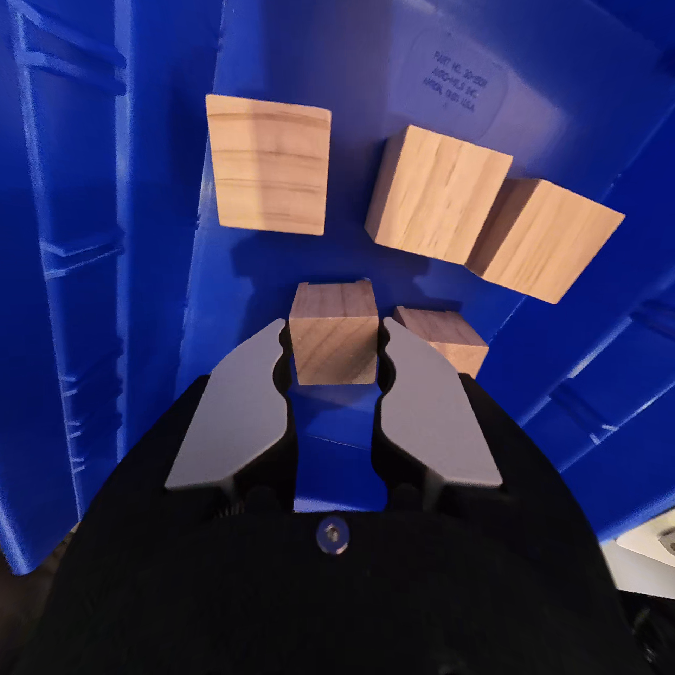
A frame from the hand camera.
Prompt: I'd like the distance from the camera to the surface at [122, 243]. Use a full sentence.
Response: The camera is separated from the surface at [122, 243] by 9.7 centimeters.

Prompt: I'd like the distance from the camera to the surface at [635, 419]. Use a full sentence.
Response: The camera is separated from the surface at [635, 419] by 10.8 centimeters.

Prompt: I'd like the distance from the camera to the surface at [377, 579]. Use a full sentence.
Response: The camera is separated from the surface at [377, 579] by 4.5 centimeters.

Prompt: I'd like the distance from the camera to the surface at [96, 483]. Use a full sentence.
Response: The camera is separated from the surface at [96, 483] by 14.0 centimeters.

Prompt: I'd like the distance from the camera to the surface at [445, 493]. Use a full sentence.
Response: The camera is separated from the surface at [445, 493] by 6.2 centimeters.

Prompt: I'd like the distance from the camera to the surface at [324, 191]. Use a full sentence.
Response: The camera is separated from the surface at [324, 191] by 10.0 centimeters.

